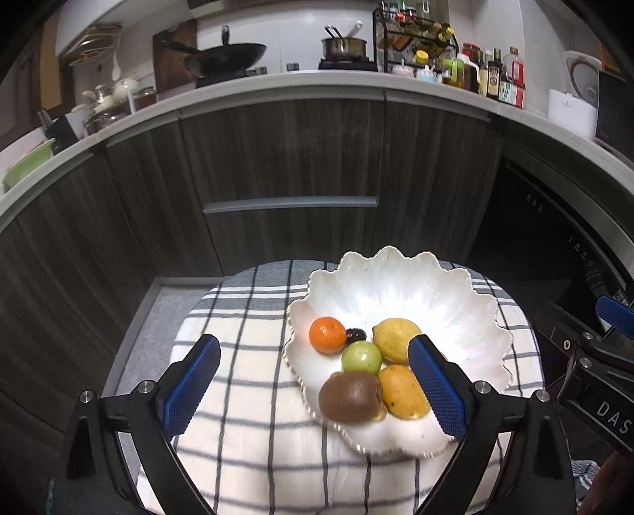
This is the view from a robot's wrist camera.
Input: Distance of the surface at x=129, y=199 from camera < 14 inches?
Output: no
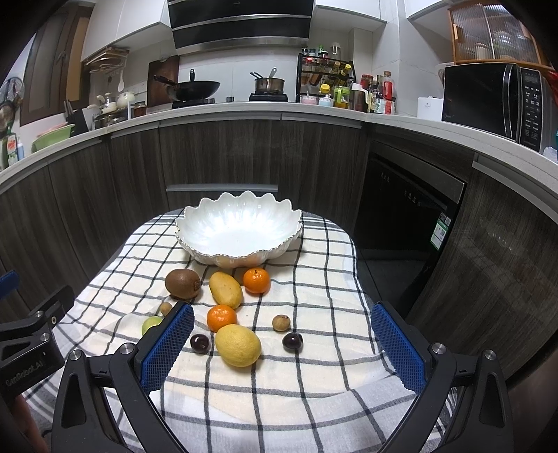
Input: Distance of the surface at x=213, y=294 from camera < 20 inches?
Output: yes
